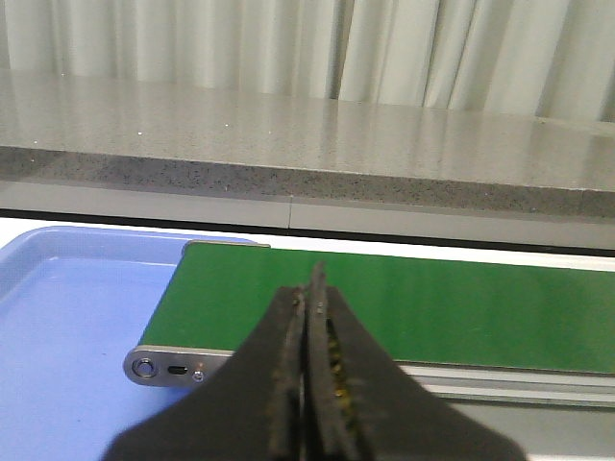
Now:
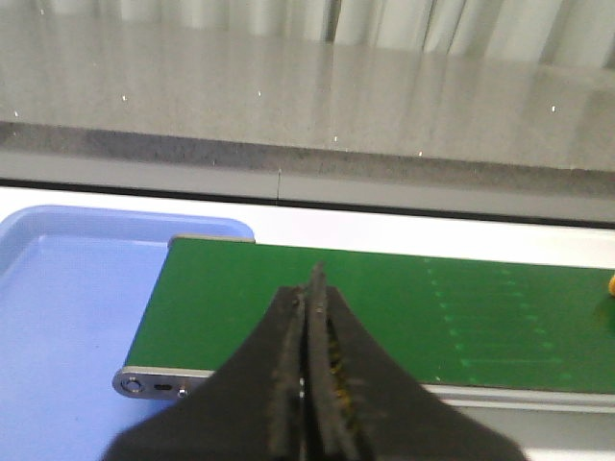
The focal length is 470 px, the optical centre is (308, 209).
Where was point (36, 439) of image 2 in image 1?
[35, 439]
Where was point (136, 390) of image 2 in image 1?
[148, 375]
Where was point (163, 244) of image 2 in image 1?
[174, 263]
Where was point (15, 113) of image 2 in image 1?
[35, 142]
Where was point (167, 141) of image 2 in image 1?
[181, 166]
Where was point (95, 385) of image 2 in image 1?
[101, 388]
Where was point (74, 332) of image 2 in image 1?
[81, 339]
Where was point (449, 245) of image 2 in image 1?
hidden
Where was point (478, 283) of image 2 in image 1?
[500, 285]
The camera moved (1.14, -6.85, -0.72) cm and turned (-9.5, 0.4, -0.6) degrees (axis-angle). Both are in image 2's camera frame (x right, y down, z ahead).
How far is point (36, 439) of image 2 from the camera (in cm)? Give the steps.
Same point in image 1: (35, 439)
Lens distortion: small
With the camera's turn undone = (35, 439) rotated by (9.5, -0.4, 0.6) degrees = (46, 347)
Disparity in y = 347 - 439 = -92 px
Pixels from centre = 347 - 209 = 138 px
Depth = (focal length × move down - pixels from centre × move ahead) / disparity = (470 × (-6.85) - 138 × (-0.72)) / (-92) = (-3219.5 - (-99.36)) / (-92) = -3120.14 / (-92) = 33.9 cm
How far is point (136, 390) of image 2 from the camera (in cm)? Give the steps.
Same point in image 1: (148, 375)
Lens distortion: small
With the camera's turn undone = (148, 375) rotated by (9.5, -0.4, 0.6) degrees = (150, 290)
Disparity in y = 290 - 390 = -100 px
Pixels from centre = 290 - 209 = 81 px
Depth = (focal length × move down - pixels from centre × move ahead) / disparity = (470 × (-6.85) - 81 × (-0.72)) / (-100) = (-3219.5 - (-58.32)) / (-100) = -3161.18 / (-100) = 31.6 cm
